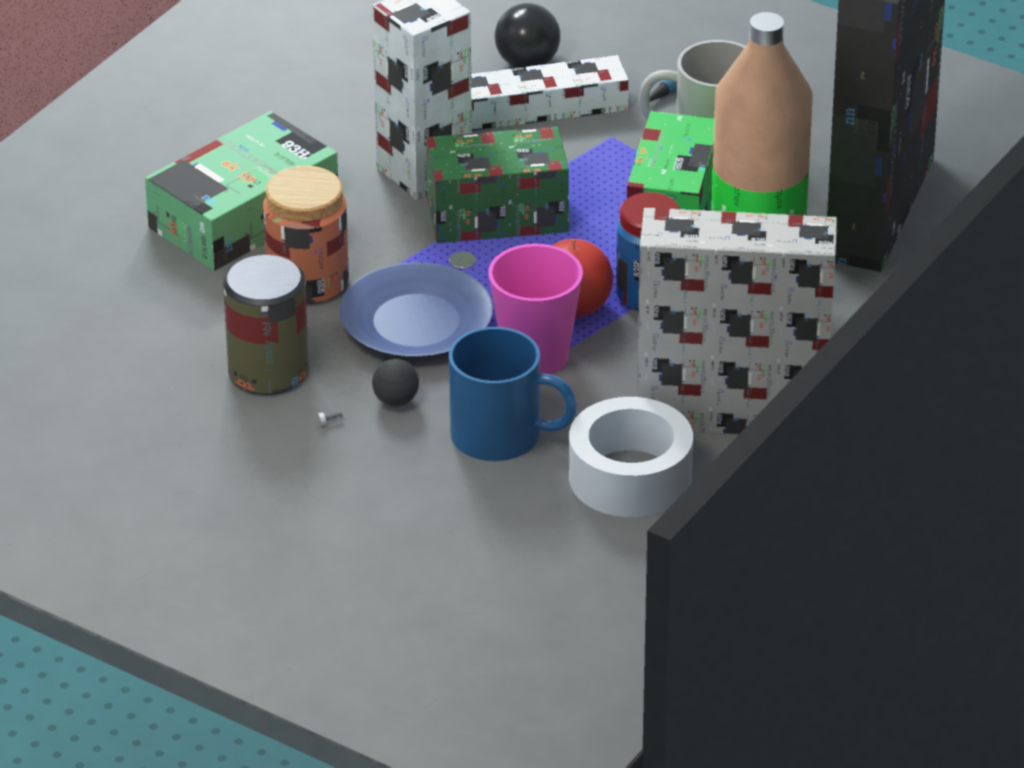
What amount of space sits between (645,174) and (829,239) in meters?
0.345

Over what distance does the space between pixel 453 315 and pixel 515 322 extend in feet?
0.407

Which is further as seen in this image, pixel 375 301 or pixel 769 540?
pixel 375 301

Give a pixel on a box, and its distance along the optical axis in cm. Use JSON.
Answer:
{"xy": [228, 188], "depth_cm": 403.0}

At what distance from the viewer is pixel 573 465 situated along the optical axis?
3755mm

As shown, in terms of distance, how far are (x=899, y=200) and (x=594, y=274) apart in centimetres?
31.8

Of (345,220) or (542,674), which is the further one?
(345,220)

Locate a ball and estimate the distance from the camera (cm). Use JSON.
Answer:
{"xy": [395, 382], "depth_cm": 384.0}

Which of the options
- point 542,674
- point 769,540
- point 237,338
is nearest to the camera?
point 769,540

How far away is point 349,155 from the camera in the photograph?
13.697ft

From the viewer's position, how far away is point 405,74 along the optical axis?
4037 millimetres

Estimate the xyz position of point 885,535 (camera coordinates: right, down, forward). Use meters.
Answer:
(0.310, 0.126, 3.531)

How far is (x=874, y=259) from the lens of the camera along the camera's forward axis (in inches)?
158.12

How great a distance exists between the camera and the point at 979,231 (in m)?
3.475

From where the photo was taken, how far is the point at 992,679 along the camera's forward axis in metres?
3.903

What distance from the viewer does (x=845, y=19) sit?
152.09 inches

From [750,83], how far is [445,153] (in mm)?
368

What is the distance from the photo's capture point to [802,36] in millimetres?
4335

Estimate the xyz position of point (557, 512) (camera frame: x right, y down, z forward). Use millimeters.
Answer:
(40, 113, 3751)
